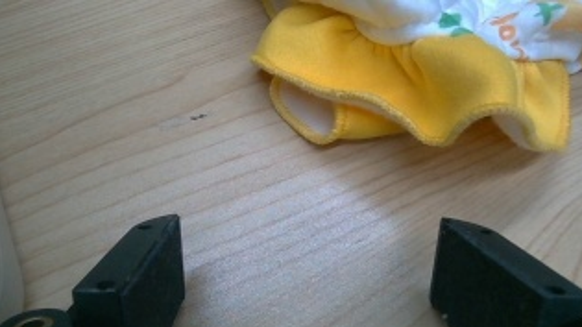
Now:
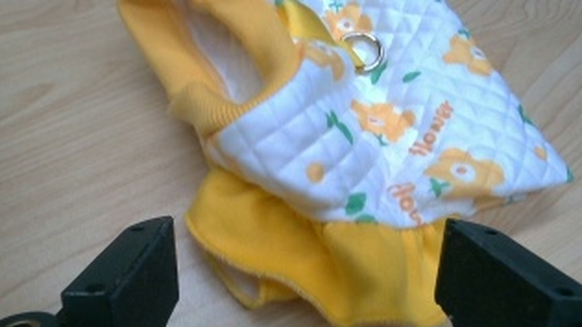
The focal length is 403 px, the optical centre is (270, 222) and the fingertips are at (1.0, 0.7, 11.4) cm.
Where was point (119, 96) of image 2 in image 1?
out of view
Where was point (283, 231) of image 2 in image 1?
[364, 60]
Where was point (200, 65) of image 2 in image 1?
out of view
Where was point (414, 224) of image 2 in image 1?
[516, 55]
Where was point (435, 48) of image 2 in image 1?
out of view
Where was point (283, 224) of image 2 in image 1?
[363, 55]
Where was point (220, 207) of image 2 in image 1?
[292, 36]
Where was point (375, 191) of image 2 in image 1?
[471, 17]
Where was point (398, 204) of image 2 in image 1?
[497, 32]
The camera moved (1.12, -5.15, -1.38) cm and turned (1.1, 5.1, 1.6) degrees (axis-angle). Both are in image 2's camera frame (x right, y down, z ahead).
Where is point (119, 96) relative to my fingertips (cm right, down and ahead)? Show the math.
Same point in image 1: out of view, so can't triangulate
Estimated depth ≈ 19.4 cm
Right of the camera = (x - centre x) · depth / focal length = (119 - 270) · 19.4 / 403 = -7.3 cm
Down from the camera = (y - centre y) · depth / focal length = (96 - 222) · 19.4 / 403 = -6.1 cm
Offset = (right, down, depth) - fingertips = (-7.3, -6.1, 19.4) - (1.0, 0.7, 11.4) = (-8.3, -6.8, 8.0) cm
Between the fingers? no
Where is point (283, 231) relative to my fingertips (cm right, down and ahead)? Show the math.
Same point in image 1: (364, 60)
Lens distortion: small
Corrected for the turn = (364, 60) rotated by (-1.1, -5.1, -1.6) degrees = (322, 69)
Parallax in y = 69 - 231 = -162 px
Pixels from centre = 69 - 222 = -153 px
Depth = (focal length · move down - pixels from centre · move ahead) / parallax = (403 · (-5.15) - (-153) · (-1.38)) / (-162) = (-2075.45 - 211.14) / (-162) = -2286.59 / (-162) = 14.1 cm
Right of the camera = (x - centre x) · depth / focal length = (283 - 270) · 14.1 / 403 = 0.5 cm
Down from the camera = (y - centre y) · depth / focal length = (231 - 222) · 14.1 / 403 = 0.3 cm
Offset = (right, down, depth) - fingertips = (0.5, 0.3, 14.1) - (1.0, 0.7, 11.4) = (-0.5, -0.4, 2.7) cm
Between the fingers? no
